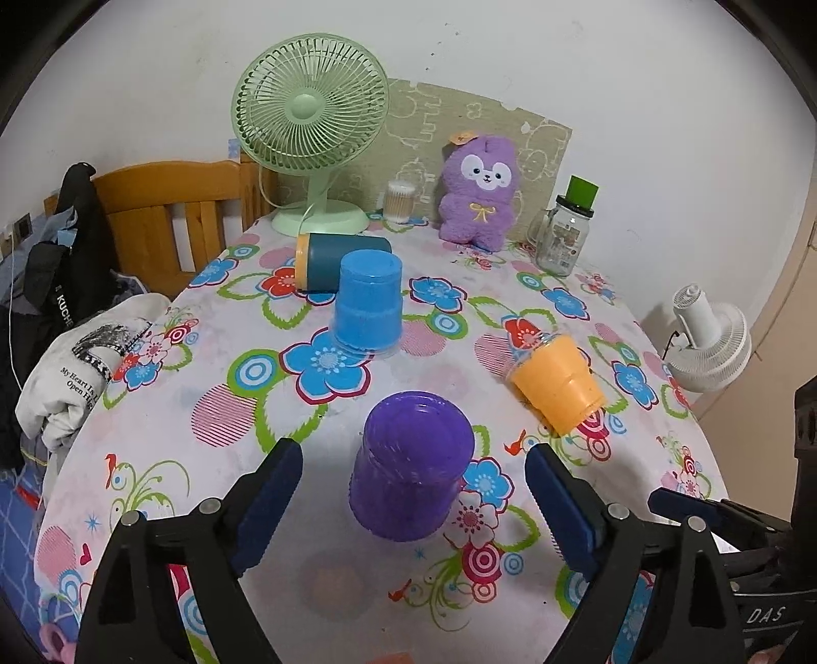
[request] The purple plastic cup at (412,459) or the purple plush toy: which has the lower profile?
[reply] The purple plastic cup.
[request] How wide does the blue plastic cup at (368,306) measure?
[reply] 57 mm.
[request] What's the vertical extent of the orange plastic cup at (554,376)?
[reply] 66 mm.
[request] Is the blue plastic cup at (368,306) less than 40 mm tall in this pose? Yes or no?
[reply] No.
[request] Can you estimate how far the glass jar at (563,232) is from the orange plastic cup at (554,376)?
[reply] 360 mm.
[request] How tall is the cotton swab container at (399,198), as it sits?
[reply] 72 mm.
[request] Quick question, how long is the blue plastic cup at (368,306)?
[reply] 93 mm.
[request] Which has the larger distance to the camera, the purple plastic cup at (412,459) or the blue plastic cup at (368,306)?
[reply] The blue plastic cup.
